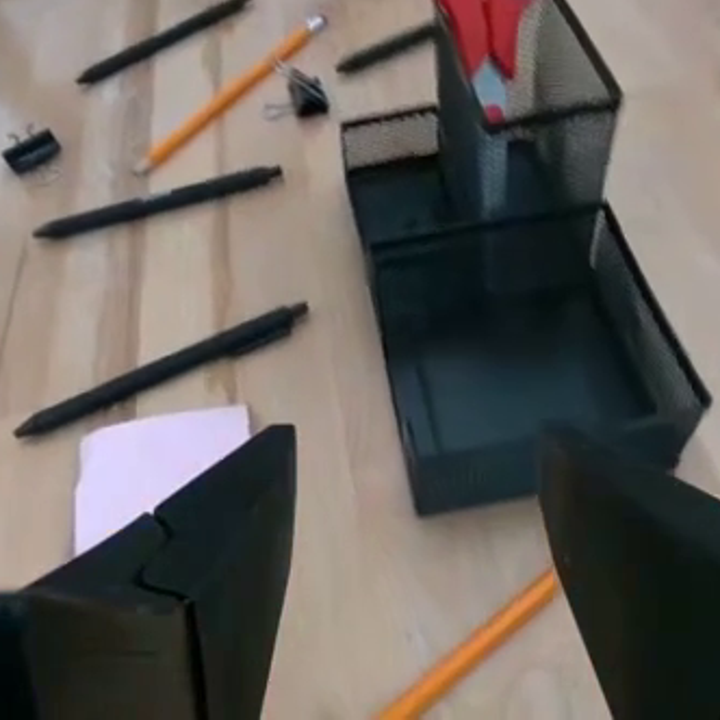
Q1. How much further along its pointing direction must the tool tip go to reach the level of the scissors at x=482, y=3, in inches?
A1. The scissors at x=482, y=3 is 9.7 inches ahead.

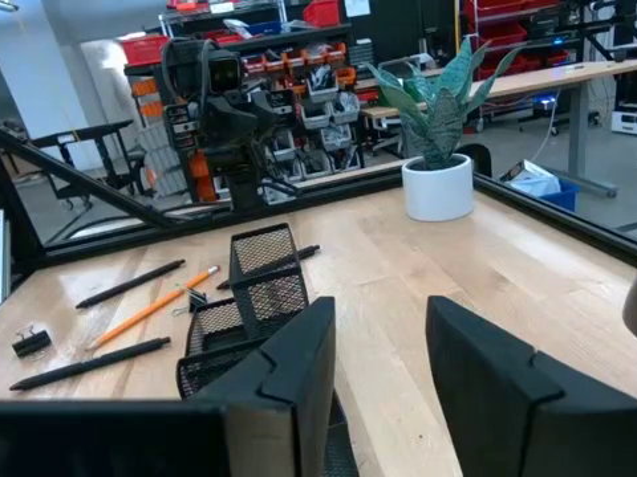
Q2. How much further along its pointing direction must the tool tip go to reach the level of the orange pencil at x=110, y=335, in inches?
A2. The orange pencil at x=110, y=335 is 11.7 inches ahead.

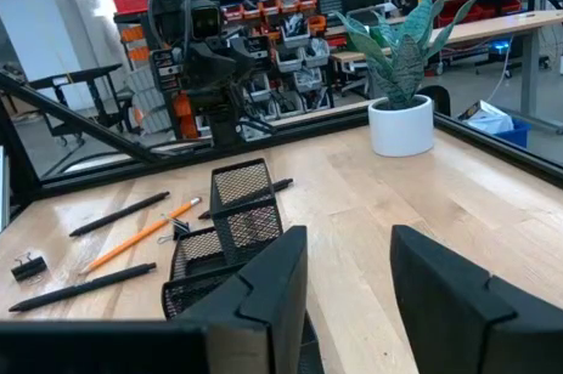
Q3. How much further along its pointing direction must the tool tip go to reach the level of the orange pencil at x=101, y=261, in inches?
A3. The orange pencil at x=101, y=261 is 11.7 inches ahead.

